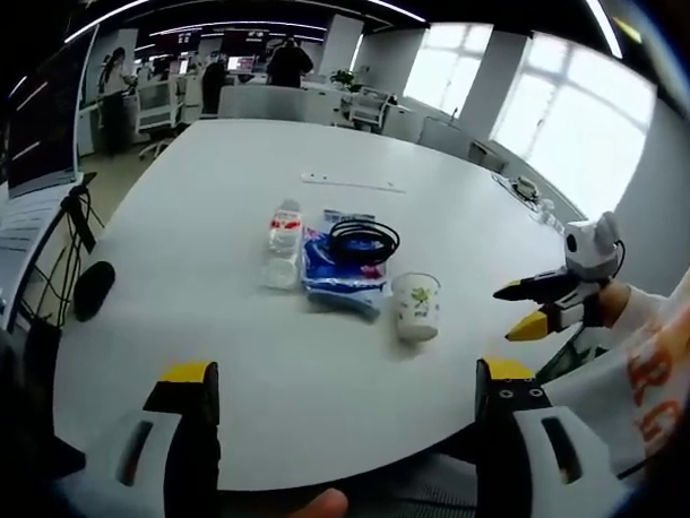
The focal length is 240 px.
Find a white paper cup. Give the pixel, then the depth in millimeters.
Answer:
[416,308], 290 millimeters

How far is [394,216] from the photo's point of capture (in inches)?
21.13

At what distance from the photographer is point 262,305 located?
0.978 feet

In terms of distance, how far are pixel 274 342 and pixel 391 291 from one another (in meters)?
0.20

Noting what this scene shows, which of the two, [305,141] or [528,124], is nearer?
[305,141]

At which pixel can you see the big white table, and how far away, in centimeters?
(206,250), 33.4 centimeters

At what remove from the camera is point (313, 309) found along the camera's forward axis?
315 mm

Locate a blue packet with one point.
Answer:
(343,276)

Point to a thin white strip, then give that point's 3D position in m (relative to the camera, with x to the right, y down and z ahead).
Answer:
(352, 182), at (0.019, -0.201, 0.607)

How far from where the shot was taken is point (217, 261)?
1.066 ft

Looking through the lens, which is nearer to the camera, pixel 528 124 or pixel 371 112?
pixel 528 124

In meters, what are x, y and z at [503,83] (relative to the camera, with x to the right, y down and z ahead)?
(1.909, -2.124, 1.793)

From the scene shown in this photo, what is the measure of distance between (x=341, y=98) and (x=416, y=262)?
310.2 cm

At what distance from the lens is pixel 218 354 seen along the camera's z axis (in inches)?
9.19

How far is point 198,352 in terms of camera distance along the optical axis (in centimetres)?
22.6

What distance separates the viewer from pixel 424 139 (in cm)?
146.1

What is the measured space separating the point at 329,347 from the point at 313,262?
0.12 metres

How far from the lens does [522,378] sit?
0.08 m

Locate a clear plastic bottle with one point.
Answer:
(282, 244)

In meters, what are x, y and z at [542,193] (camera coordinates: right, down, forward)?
(2.001, -0.661, 1.742)

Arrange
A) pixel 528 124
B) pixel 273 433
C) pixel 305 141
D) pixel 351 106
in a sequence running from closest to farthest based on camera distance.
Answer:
pixel 273 433 → pixel 305 141 → pixel 528 124 → pixel 351 106

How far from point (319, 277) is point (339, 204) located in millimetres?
238
